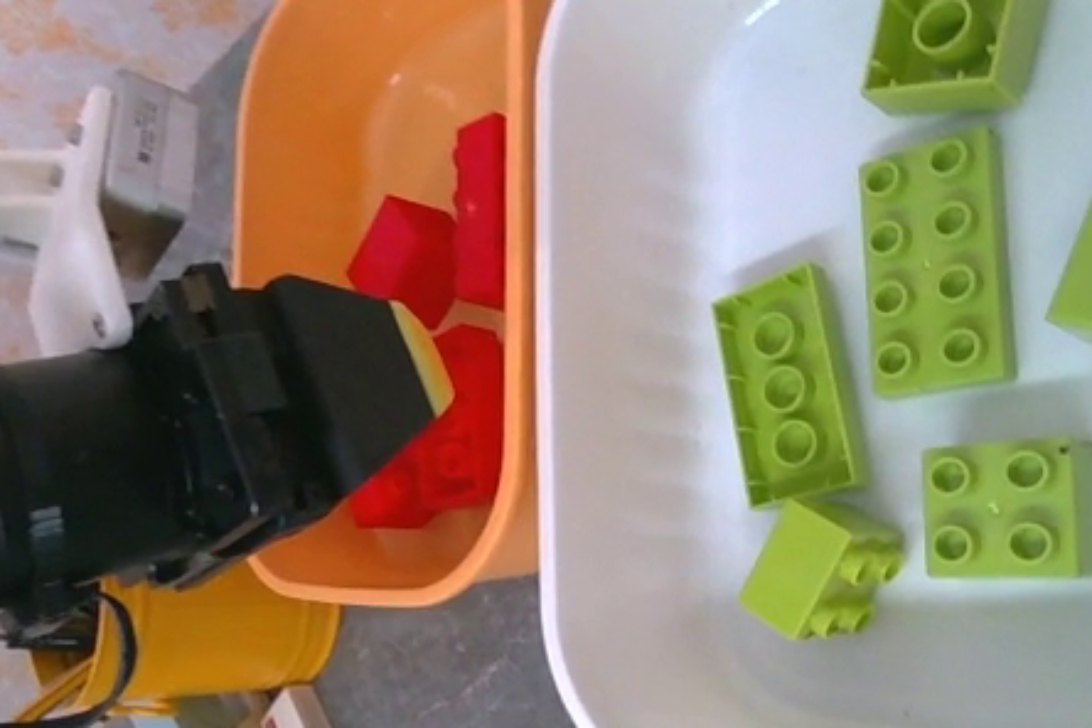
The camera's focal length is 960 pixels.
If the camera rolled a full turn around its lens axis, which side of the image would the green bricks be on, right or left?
right
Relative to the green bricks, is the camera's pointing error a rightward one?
no
